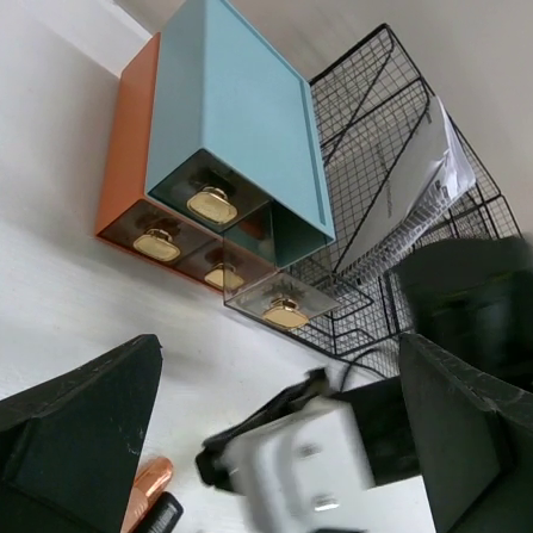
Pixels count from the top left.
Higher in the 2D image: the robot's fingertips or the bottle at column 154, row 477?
the robot's fingertips
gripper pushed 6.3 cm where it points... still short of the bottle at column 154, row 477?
no
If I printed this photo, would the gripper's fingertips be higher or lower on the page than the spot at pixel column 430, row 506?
higher
